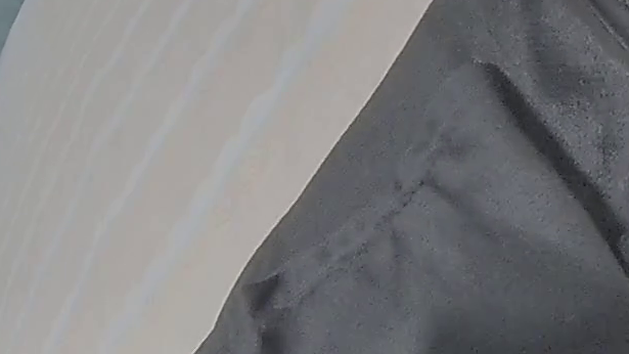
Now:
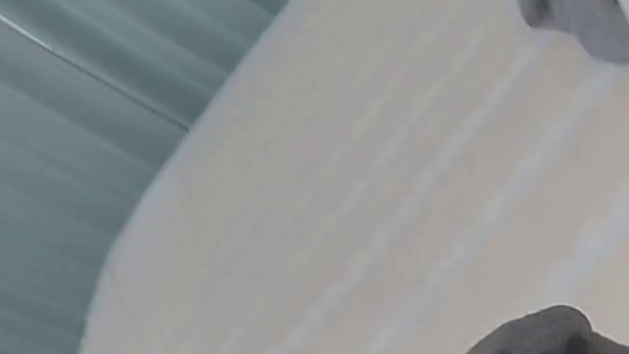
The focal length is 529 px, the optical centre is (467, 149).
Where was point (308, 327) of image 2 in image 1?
[128, 44]
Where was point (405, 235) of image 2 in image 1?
out of view
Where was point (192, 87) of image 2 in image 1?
out of view
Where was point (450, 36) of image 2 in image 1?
out of view
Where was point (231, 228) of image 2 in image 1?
[79, 5]
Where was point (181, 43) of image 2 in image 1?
out of view
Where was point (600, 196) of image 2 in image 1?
out of view
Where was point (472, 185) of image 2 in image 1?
out of view
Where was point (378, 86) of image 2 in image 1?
out of view
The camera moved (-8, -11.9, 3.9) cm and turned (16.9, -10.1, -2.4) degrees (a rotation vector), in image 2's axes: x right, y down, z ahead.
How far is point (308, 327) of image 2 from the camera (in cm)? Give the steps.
Same point in image 1: (128, 44)
Lens distortion: too large to triangulate
Depth by eye ≈ 41.4 cm
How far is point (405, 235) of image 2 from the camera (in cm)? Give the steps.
Same point in image 1: out of view, so can't triangulate
Depth by eye ≈ 38.0 cm
